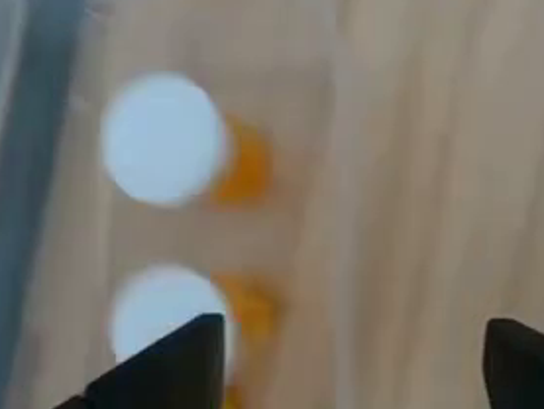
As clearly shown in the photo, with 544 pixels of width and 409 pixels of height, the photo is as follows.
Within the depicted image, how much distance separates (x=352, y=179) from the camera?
0.881ft

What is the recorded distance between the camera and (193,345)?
0.092 metres

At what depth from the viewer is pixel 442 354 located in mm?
254

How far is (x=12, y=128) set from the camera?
1.003 ft

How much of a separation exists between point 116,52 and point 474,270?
0.189 metres

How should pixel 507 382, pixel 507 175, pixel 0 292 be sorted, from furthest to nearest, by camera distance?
1. pixel 0 292
2. pixel 507 175
3. pixel 507 382

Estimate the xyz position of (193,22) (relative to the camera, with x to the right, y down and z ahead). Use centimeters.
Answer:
(-3.5, -8.1, 29.4)

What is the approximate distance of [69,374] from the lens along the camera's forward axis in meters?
0.297

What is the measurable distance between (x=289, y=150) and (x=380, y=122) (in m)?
0.040

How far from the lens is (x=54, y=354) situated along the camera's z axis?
0.300 metres

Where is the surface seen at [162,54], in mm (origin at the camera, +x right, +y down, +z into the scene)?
(-49, -68, 297)

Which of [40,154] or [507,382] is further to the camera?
[40,154]

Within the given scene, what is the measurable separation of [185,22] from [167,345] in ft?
0.751

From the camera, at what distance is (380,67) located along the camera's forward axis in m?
0.270

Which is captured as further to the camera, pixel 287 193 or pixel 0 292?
pixel 0 292

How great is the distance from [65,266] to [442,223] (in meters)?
0.174

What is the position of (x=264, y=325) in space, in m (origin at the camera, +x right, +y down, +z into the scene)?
(-0.003, 0.052, 0.274)

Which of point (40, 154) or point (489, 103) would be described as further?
point (40, 154)

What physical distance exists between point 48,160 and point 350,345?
166 millimetres

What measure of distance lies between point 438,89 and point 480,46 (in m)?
0.024

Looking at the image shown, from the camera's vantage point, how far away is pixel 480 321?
9.87 inches

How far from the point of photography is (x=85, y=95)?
307mm

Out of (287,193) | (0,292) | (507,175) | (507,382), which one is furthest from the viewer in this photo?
(0,292)
